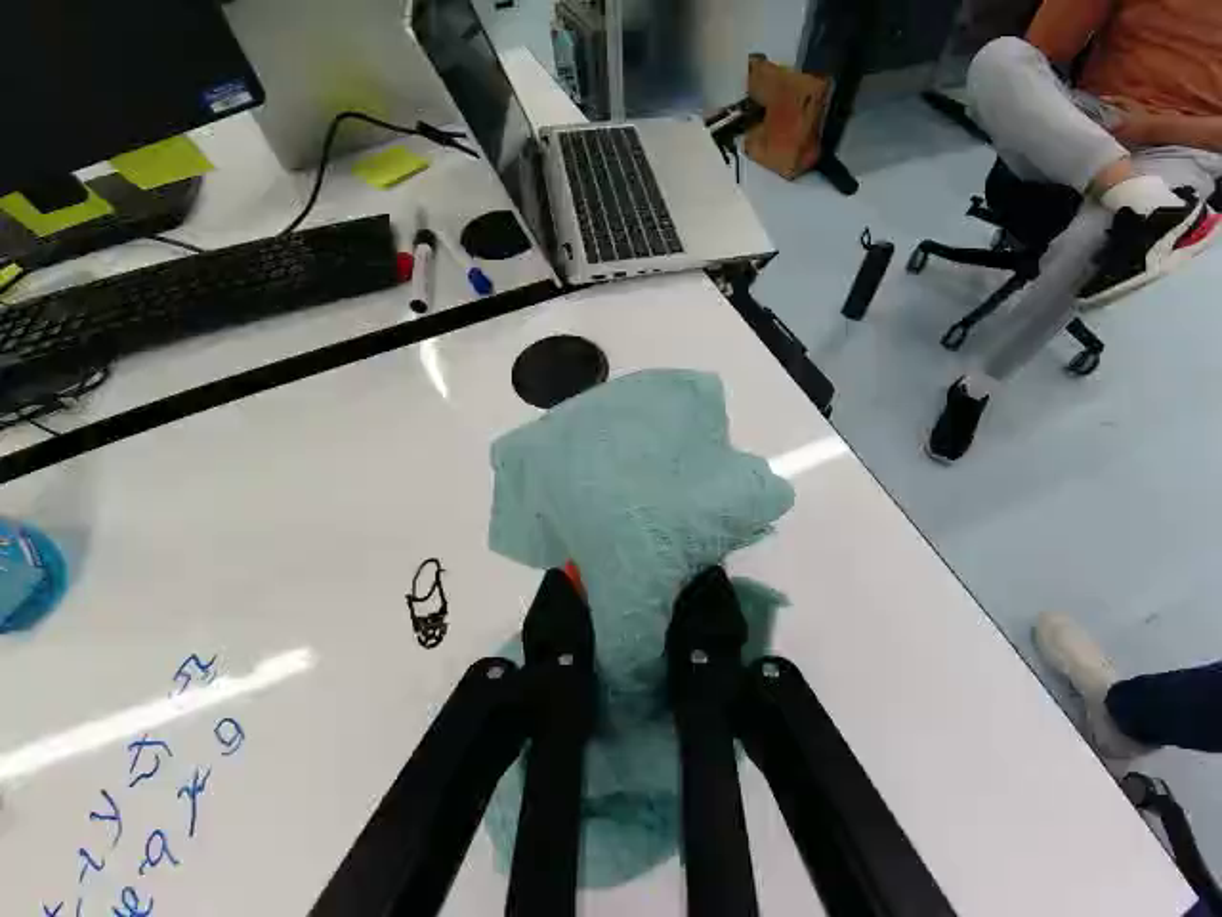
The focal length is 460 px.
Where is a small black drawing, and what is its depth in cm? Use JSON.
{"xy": [430, 602], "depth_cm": 32.1}
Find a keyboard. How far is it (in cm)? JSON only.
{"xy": [210, 298], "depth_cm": 42.8}
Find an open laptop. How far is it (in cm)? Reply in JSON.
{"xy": [623, 190], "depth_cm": 53.4}
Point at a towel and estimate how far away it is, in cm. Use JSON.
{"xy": [623, 480], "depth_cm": 13.7}
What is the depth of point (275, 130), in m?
0.547
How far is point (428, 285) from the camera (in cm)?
47.7
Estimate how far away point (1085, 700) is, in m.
0.914
